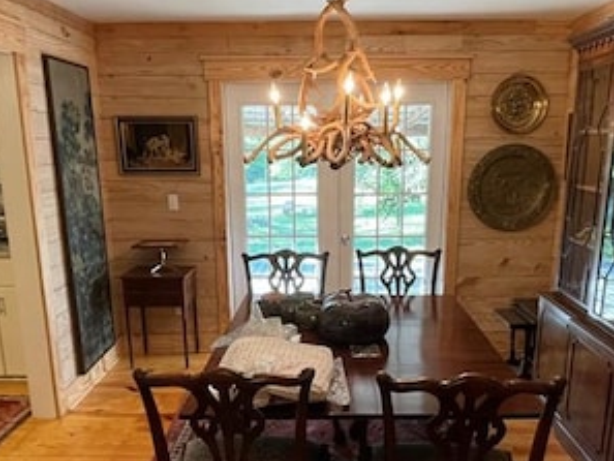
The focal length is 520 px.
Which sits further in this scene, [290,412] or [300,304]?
[300,304]

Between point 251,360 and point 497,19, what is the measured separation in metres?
2.86

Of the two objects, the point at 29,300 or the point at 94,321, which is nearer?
the point at 29,300

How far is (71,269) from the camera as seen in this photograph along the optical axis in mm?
3230

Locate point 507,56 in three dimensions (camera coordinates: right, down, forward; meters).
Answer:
(1.34, -1.13, 3.48)

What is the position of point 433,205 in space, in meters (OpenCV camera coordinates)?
(0.92, -0.16, 3.74)

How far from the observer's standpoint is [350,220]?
379 centimetres

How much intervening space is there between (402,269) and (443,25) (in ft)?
5.49

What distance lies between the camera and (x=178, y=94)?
3642 mm

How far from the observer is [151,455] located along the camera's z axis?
2.69 meters

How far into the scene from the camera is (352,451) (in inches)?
98.6

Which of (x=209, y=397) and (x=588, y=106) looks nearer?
(x=209, y=397)

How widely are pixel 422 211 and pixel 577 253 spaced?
1137 millimetres

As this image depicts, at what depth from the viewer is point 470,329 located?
231 cm

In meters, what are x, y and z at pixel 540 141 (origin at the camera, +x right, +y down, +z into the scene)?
(1.60, -0.59, 3.54)

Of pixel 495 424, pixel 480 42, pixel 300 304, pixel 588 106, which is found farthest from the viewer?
pixel 480 42

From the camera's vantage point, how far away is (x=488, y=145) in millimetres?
3564

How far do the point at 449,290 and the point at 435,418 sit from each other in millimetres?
2456

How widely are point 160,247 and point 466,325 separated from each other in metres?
2.25

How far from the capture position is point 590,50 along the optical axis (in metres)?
2.84

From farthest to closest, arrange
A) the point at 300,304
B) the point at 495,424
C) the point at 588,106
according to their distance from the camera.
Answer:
the point at 588,106 > the point at 300,304 > the point at 495,424

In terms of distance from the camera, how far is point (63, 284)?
3188 millimetres

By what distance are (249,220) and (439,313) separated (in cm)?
176
